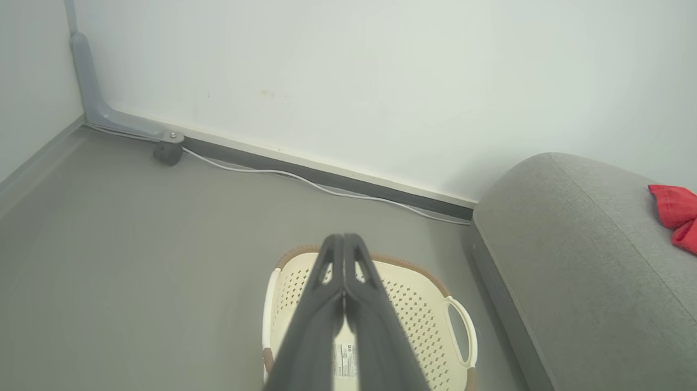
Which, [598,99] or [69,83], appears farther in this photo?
[598,99]

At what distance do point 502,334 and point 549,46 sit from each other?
25.84 inches

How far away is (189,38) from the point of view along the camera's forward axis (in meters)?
0.665

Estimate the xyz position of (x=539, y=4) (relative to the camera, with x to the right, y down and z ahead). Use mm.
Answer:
(386, -387, 628)

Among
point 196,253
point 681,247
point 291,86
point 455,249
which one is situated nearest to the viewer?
point 681,247

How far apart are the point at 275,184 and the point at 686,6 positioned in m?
1.005

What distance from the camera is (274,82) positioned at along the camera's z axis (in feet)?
2.401

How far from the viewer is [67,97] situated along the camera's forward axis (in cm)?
64.2

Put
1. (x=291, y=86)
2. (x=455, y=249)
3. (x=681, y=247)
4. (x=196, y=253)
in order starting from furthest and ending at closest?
(x=455, y=249), (x=291, y=86), (x=196, y=253), (x=681, y=247)

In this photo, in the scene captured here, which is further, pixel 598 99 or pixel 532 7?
pixel 598 99

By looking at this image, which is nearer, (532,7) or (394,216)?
(532,7)

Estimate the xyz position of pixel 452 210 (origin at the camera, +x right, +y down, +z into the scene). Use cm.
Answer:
(34.1, 5.0, 99.7)

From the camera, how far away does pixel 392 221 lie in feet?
2.908

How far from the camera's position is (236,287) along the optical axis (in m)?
0.579

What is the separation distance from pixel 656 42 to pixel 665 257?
540mm

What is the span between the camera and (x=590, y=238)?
19.78 inches

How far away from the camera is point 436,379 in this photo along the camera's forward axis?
45.7 cm

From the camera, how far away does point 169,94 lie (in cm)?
74.5

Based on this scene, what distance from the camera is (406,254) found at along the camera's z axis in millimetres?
795

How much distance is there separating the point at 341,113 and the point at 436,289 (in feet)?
1.571

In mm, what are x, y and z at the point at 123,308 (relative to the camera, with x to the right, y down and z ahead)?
(-373, 187, 489)

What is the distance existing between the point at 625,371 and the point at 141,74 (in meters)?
1.051

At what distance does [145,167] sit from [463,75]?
30.85 inches
